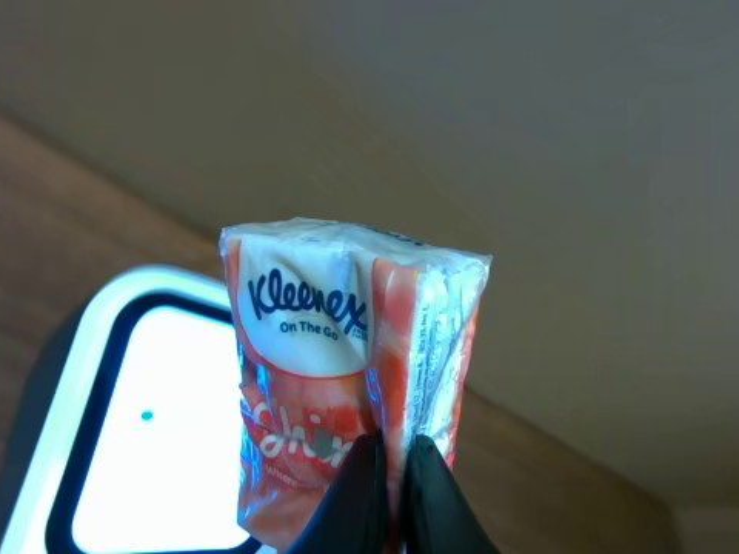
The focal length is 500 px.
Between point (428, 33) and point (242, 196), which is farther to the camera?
point (242, 196)

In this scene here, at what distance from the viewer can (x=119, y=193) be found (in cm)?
26.8

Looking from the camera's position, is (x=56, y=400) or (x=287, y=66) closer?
(x=56, y=400)

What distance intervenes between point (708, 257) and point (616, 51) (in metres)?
0.153

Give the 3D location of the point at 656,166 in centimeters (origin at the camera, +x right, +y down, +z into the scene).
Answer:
(13.6, -5.2, 22.8)

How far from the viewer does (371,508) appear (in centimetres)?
6.6

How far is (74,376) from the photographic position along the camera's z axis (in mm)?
145

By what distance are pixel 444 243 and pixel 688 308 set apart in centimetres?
17.4

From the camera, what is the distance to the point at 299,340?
3.77 inches

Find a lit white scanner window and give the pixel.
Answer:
(123,431)

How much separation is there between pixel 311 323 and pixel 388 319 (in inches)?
0.67

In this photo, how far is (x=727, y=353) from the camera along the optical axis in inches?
13.93

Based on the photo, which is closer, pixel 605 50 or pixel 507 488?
pixel 605 50

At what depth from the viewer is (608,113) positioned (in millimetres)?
209

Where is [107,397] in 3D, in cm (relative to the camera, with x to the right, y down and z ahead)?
(-7.7, 3.5, 15.0)

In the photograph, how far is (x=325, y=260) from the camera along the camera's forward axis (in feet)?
0.293

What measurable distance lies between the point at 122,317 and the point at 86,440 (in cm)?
3.6

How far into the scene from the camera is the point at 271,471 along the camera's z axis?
0.347ft
